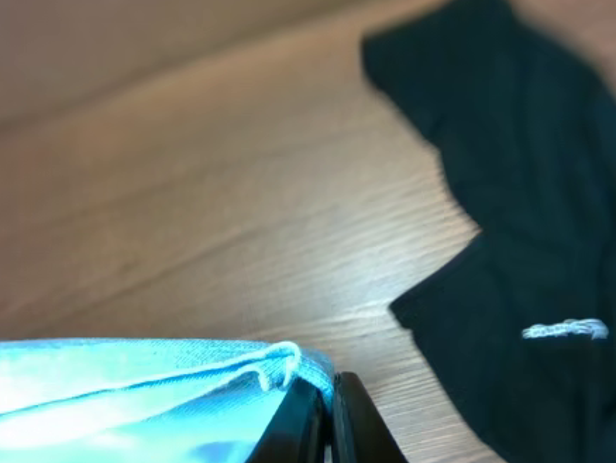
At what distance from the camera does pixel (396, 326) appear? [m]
The depth is 0.48 meters.
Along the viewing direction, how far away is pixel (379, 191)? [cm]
52 centimeters from the camera.
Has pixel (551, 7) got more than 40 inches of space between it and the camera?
No
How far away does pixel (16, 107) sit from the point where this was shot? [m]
Around 0.64 meters.
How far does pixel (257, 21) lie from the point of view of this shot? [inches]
Depth: 23 inches.
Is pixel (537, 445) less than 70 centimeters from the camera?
Yes
